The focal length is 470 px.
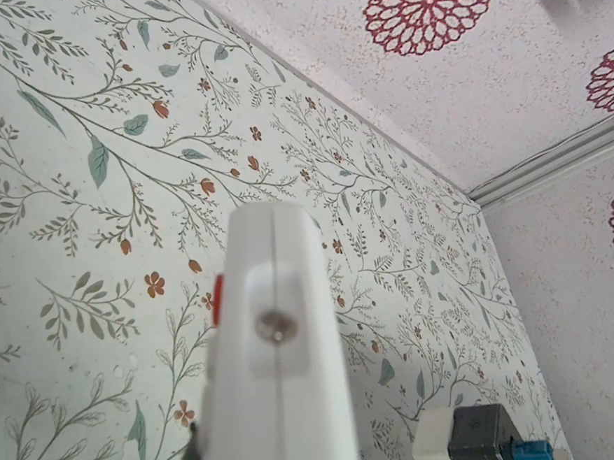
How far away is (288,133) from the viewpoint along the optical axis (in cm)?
52.8

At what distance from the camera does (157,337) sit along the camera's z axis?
30.8cm

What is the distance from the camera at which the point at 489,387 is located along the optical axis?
0.647 m

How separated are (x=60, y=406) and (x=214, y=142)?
24.4 cm

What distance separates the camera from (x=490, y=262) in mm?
856

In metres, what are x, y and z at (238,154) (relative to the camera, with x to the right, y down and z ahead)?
(-0.068, -0.069, 0.445)

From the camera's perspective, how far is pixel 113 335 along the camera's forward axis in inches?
11.25

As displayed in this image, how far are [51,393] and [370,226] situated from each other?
15.89 inches

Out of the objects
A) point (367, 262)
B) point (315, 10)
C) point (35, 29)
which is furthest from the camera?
point (315, 10)

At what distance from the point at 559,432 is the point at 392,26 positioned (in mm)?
615

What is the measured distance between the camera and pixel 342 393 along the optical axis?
0.070m

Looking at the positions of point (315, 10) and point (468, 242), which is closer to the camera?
point (315, 10)

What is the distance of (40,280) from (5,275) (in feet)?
0.060

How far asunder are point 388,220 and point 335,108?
0.531 feet

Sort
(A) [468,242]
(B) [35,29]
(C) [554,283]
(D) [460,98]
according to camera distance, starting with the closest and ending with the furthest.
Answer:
(B) [35,29] < (D) [460,98] < (A) [468,242] < (C) [554,283]

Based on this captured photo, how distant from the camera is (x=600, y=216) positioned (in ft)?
2.817

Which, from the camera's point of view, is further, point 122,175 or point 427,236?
point 427,236

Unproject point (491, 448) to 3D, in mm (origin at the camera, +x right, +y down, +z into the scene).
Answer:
(86, 95, 239)

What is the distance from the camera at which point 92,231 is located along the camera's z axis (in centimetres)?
29.9

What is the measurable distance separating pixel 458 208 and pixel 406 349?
391mm

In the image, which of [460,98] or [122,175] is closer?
[122,175]

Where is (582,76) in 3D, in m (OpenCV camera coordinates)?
(0.437, -0.233, 0.765)

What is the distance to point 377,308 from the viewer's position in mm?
519
